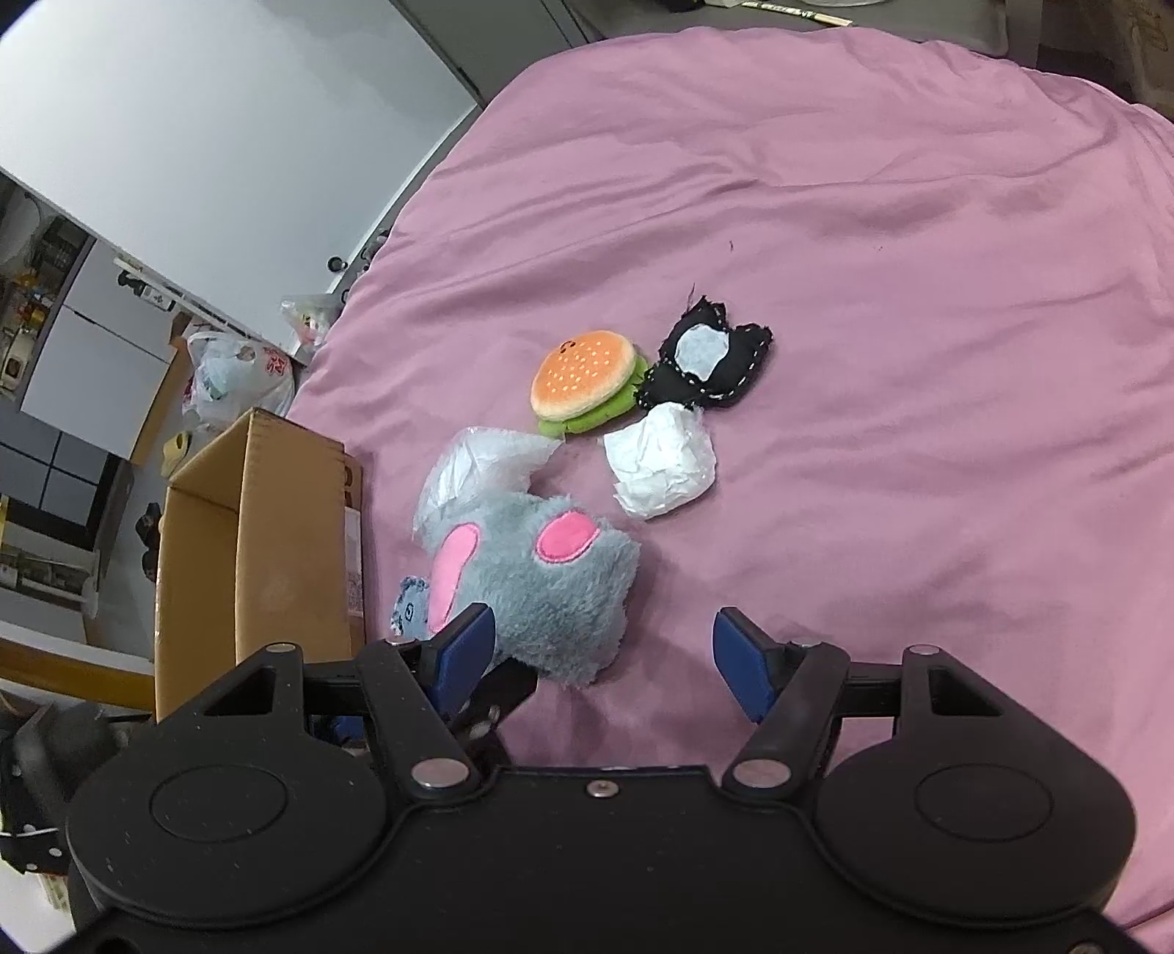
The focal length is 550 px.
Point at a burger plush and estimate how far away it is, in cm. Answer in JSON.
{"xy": [588, 382], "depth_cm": 25.7}
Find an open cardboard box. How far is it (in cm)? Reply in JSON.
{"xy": [250, 544], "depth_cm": 24.9}
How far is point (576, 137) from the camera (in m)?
0.354
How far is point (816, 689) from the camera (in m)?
0.076
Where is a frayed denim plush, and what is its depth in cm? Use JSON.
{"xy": [412, 606], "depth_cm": 27.7}
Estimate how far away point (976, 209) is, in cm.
20.4
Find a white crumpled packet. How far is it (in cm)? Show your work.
Pixel: (665, 463)
Endpoints: (614, 484), (709, 436)
Apparent size = √((709 - 614)² + (484 - 436)²) = 106 px
Physical size ≈ 4.4 cm
Distance = focal length · physical size / apparent size = 550 · 4.4 / 106 = 22.8 cm
